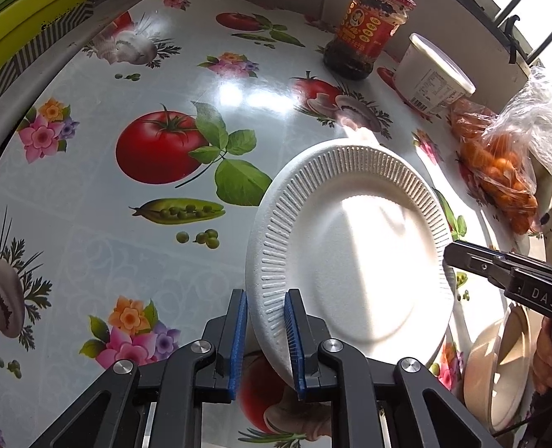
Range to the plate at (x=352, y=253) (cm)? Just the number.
15.9
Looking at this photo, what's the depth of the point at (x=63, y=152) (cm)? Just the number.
13.7
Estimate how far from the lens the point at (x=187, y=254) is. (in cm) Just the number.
14.2
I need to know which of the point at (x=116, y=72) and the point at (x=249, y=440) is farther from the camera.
point at (x=116, y=72)
